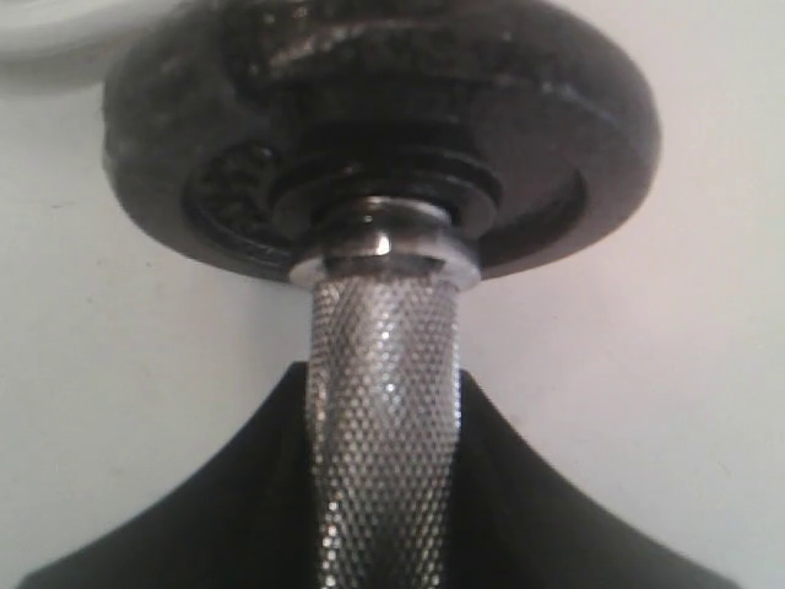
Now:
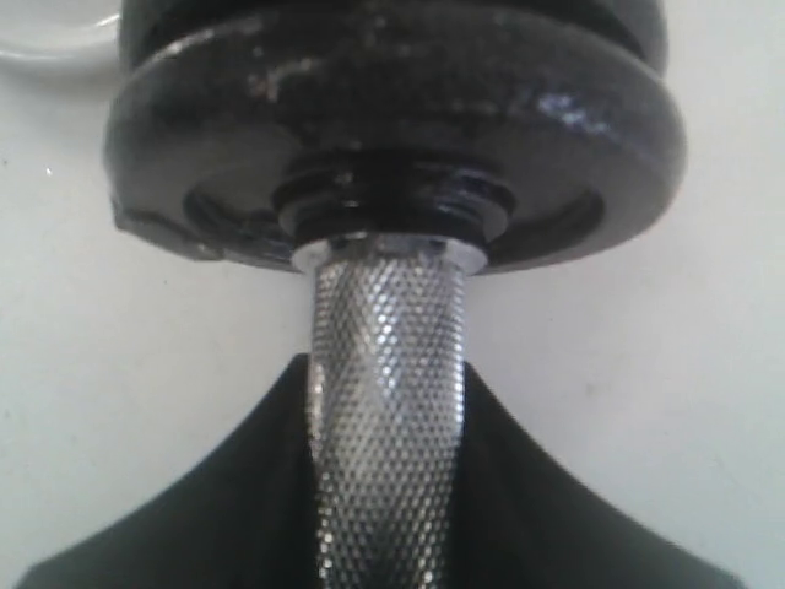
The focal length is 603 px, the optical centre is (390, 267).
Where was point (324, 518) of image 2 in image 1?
moved
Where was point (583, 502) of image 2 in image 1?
on the gripper
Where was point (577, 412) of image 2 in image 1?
hidden
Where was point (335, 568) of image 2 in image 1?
moved
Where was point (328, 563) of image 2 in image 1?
moved
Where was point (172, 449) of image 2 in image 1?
[74, 472]
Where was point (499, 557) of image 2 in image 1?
on the gripper
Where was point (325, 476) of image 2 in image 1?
moved
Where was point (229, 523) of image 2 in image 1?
on the gripper
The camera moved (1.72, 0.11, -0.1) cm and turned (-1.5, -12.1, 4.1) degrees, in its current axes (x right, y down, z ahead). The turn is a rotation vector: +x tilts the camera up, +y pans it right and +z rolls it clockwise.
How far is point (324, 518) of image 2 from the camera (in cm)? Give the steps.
Match in image 1: it moved, so can't triangulate
Depth by eye ≈ 8.2 cm
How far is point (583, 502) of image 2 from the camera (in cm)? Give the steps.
Match in image 1: it moves with the camera, so can't triangulate
Depth by eye ≈ 7.4 cm
